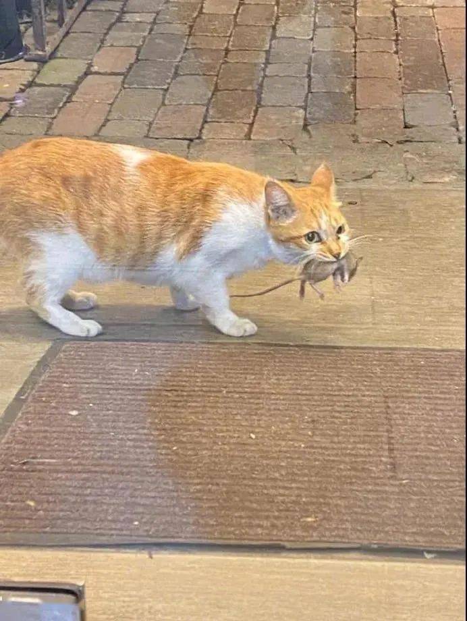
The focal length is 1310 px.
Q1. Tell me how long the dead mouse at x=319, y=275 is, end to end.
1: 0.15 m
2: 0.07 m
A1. 1: 0.15 m

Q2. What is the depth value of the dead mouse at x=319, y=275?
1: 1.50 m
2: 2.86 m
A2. 1: 1.50 m

